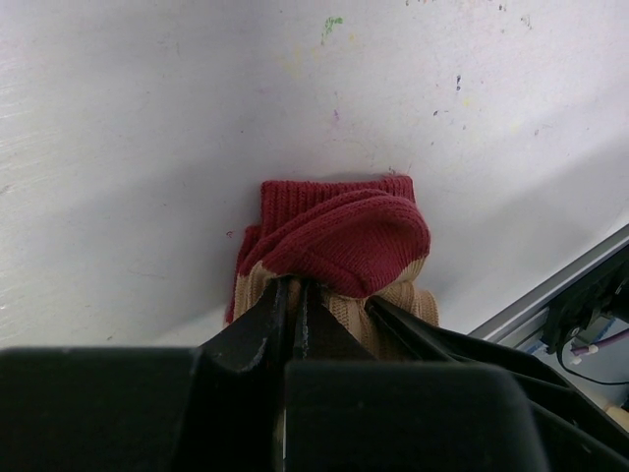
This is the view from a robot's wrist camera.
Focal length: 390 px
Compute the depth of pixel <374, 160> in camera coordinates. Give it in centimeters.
~16.2 centimeters

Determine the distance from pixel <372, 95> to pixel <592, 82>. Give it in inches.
~6.1 inches

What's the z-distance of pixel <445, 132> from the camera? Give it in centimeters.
~17.5 centimeters

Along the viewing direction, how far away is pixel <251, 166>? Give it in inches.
~5.3 inches

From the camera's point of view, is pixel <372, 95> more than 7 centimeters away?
yes

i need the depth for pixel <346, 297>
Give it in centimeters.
~15.1 centimeters

